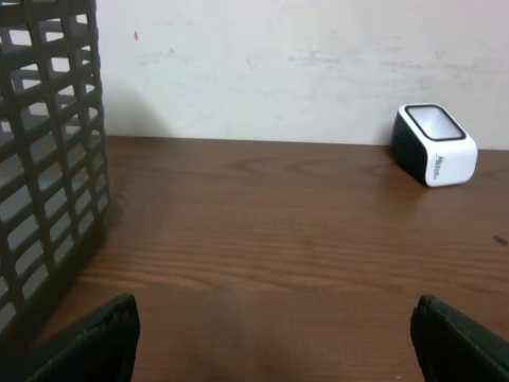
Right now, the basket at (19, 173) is twenty centimetres from the gripper tips.
